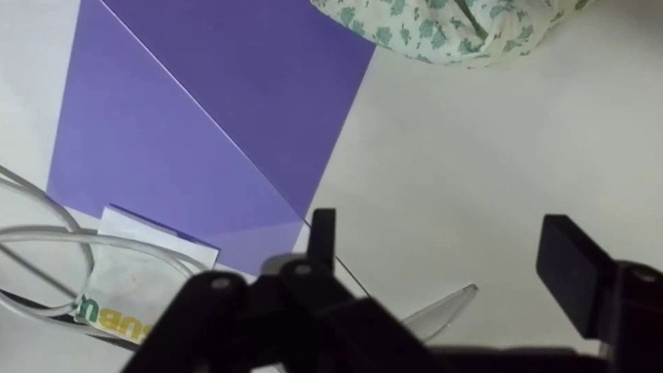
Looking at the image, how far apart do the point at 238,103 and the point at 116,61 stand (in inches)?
4.60

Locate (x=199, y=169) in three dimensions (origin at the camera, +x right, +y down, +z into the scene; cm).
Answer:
(-13.2, -1.7, 51.1)

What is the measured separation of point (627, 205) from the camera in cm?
48.9

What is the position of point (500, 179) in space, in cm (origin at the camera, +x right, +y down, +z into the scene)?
(16.5, -0.7, 48.9)

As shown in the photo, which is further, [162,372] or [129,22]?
[129,22]

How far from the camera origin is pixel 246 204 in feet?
1.71

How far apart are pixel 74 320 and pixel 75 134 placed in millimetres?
237

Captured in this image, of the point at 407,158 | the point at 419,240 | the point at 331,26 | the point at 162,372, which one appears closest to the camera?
the point at 162,372

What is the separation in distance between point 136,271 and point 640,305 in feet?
1.76

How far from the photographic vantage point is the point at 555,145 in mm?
471

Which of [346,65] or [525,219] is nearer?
[346,65]

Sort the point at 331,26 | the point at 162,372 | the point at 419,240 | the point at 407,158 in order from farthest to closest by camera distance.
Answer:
the point at 419,240
the point at 407,158
the point at 331,26
the point at 162,372

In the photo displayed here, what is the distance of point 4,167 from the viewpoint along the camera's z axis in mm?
528

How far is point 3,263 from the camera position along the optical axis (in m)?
0.58

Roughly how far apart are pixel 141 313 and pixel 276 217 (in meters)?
0.20

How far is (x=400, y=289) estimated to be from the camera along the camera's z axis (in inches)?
21.64

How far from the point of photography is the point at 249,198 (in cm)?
51.9

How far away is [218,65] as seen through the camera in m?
0.47

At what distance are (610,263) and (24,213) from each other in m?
0.58

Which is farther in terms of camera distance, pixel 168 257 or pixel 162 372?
pixel 168 257

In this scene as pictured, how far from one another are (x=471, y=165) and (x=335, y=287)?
398mm

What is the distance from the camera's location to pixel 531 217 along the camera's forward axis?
502 millimetres

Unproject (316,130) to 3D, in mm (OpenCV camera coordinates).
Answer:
(-14, -54, 484)
